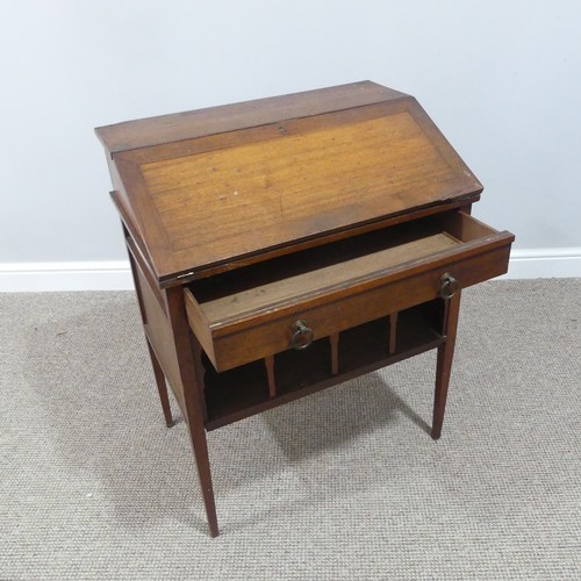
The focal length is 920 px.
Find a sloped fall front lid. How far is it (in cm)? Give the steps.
Position in the image: (274, 172)
Edges: (114, 196), (449, 148)
Apparent size = √((449 - 114)² + (196 - 148)²) = 338 px
True size ≈ 63.9 cm
Depth = focal length · true size / apparent size = 920 · 63.9 / 338 = 173.9 cm
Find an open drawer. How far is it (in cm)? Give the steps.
Position in the image: (341, 285)
Edges: (192, 327), (513, 236)
Apparent size = √((513 - 192)² + (327 - 236)²) = 334 px
True size ≈ 60.9 cm
Depth = focal length · true size / apparent size = 920 · 60.9 / 334 = 167.7 cm
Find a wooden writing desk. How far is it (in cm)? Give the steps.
Position in the image: (295, 249)
Edges: (138, 291), (477, 196)
Apparent size = √((477 - 138)² + (291 - 196)²) = 352 px
True size ≈ 66.6 cm
Depth = focal length · true size / apparent size = 920 · 66.6 / 352 = 174.1 cm
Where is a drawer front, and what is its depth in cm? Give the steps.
Position in the image: (346, 303)
Edges: (205, 348), (507, 255)
Apparent size = √((507 - 205)² + (348 - 255)²) = 316 px
True size ≈ 55.6 cm
Depth = focal length · true size / apparent size = 920 · 55.6 / 316 = 161.9 cm
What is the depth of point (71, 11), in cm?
236.4
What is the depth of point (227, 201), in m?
1.680
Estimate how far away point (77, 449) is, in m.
2.224
